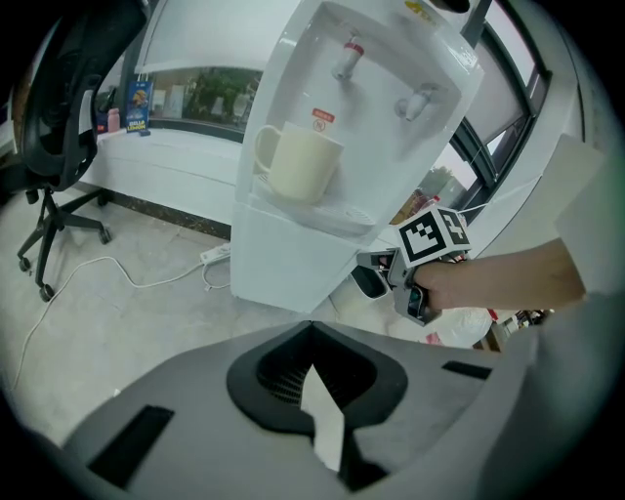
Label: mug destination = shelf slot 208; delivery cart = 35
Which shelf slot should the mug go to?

Shelf slot 208.

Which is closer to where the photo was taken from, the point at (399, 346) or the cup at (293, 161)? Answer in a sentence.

For the point at (399, 346) versus the cup at (293, 161), closer to the camera is the point at (399, 346).

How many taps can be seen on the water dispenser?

Two taps.

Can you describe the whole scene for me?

A white water dispenser stands in a bright room with windows, and a cream mug sits in its dispensing area. A black office chair is on the left, and a white cable runs across the pale floor. On the right, a person's arm reaches in, with a hand holding a gripper device that has a black-and-white marker cube on it.

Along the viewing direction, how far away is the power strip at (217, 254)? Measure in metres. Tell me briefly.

The depth of the power strip at (217, 254) is 0.563 m.

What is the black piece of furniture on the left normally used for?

It is an office chair, normally used for sitting at a desk.

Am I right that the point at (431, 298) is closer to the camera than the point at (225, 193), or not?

yes

